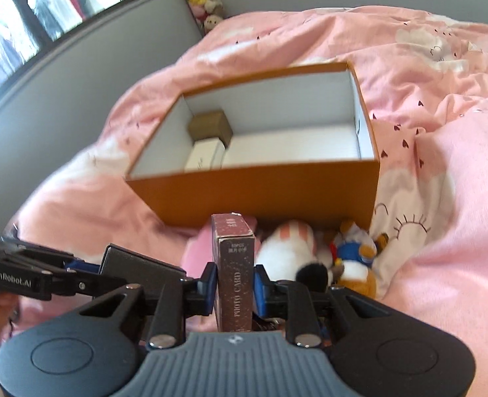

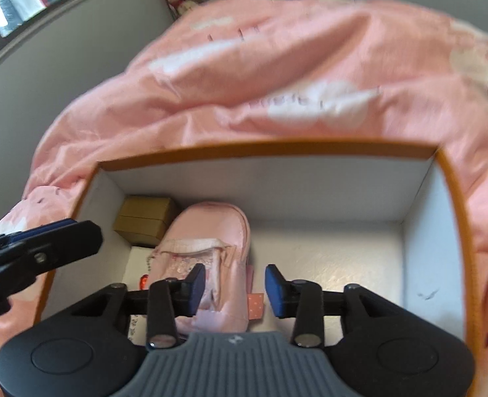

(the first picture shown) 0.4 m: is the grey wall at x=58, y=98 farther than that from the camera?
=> yes
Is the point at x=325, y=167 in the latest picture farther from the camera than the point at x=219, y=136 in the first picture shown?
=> no
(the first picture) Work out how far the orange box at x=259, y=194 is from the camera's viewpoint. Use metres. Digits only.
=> 0.263
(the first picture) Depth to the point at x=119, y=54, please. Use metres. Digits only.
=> 1.283
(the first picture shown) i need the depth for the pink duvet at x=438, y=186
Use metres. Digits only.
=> 0.226
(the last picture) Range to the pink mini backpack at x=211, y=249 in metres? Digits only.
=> 0.193
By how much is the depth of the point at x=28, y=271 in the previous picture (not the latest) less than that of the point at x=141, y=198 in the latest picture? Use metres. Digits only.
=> 0.134
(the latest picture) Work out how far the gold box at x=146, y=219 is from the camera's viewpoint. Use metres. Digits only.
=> 0.230
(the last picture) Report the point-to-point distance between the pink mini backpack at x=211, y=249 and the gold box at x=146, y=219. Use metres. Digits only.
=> 0.081
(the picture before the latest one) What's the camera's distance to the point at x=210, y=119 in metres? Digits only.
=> 0.432
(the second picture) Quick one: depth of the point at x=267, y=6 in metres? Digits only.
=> 0.597
